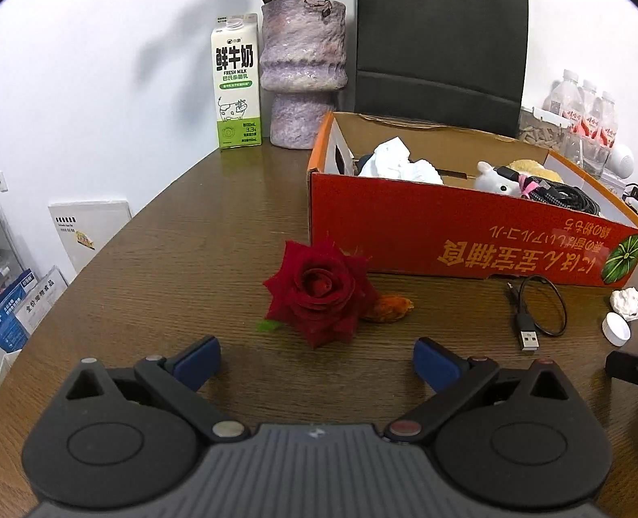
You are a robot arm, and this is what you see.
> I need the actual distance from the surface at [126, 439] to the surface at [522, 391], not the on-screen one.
about 10.1 centimetres
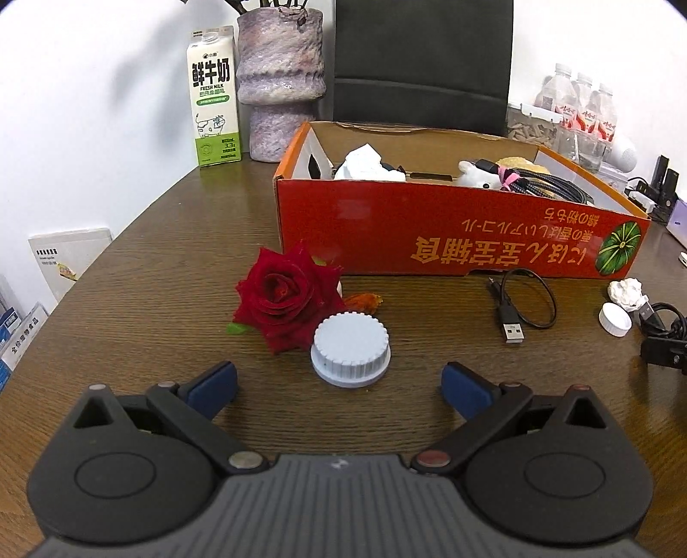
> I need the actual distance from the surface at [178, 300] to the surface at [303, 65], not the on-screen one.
about 35.1 centimetres
